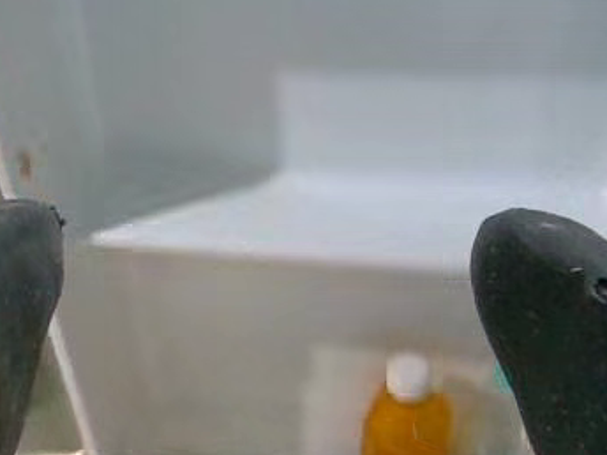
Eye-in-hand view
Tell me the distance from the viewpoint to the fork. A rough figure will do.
no fork in this image
Not the pixel distance, the real one: how far is the surface at [267, 194] from the surface at [336, 365]? A rough figure will do.
172 millimetres
Tell me how far it is between the orange bottle at [404, 452] and the surface at [25, 27]. A rough figure will do.
405 millimetres
